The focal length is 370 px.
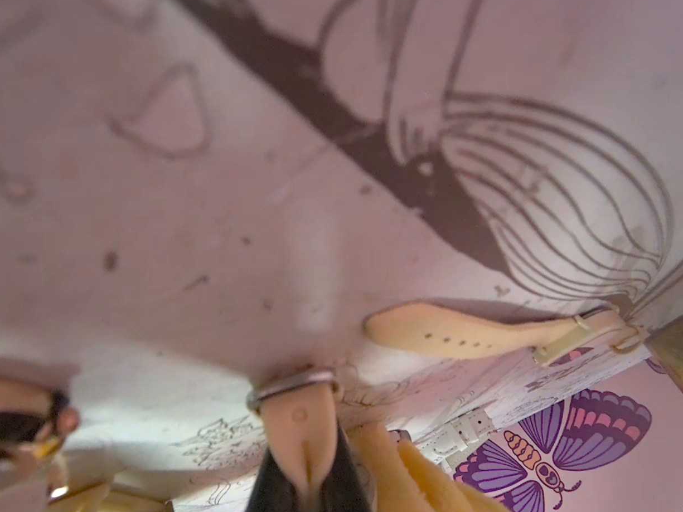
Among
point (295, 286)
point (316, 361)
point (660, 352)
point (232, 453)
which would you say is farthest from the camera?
point (660, 352)

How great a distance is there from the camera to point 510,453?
64.4cm

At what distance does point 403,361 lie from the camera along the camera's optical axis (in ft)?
0.369

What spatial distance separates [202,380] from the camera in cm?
7.0

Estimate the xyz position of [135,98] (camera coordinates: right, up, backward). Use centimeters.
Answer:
(-1.6, 1.1, -2.7)

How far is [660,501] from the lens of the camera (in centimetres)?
57.6

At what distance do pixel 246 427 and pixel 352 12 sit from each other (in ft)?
0.325

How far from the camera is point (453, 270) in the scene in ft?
0.246

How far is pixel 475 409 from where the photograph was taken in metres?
0.269

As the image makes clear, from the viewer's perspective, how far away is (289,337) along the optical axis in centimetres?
7.0

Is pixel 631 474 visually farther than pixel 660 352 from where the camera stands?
Yes

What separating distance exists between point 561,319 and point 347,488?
0.352ft

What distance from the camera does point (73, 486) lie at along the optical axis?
86mm

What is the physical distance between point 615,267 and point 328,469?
10.1 centimetres

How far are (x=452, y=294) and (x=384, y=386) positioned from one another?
0.170ft

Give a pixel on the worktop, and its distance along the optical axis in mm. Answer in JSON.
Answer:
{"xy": [197, 182], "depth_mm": 35}

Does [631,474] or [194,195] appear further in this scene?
[631,474]

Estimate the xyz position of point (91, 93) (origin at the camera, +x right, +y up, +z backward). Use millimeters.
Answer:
(-18, 11, -25)
